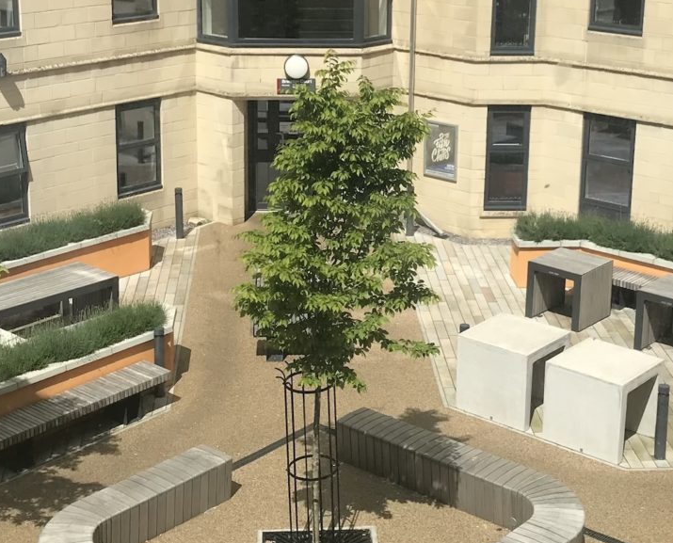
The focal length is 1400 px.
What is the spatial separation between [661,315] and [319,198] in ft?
31.6

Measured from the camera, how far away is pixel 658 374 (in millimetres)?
18267

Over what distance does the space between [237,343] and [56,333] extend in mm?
3643

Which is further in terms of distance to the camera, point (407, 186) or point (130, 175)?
point (130, 175)

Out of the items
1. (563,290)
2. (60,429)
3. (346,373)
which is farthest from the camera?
(563,290)

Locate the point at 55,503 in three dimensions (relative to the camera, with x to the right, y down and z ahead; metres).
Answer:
(-3.30, 2.73, 16.51)

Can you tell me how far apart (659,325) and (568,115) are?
16.8 feet

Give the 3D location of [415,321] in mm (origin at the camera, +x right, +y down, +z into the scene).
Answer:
(1274, 804, 22554)

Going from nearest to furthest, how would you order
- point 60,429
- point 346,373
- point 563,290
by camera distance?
point 346,373, point 60,429, point 563,290

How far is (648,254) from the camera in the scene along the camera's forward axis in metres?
22.9

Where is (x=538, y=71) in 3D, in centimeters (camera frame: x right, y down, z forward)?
(367, -363, 2533)

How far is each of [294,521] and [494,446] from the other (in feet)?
10.8

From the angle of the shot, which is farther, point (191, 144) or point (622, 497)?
point (191, 144)

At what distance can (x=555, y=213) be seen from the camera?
84.5ft

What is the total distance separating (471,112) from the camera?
25.6 metres

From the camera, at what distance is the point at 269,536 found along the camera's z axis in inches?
615

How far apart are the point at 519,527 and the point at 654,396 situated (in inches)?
170

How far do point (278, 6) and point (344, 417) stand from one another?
10507mm

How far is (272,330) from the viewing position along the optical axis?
47.5 ft

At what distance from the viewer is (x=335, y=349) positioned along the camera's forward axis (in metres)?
14.4

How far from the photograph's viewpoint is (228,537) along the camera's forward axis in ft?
51.3

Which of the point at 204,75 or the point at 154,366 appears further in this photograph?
the point at 204,75

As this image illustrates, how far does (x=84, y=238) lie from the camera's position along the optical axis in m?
23.2
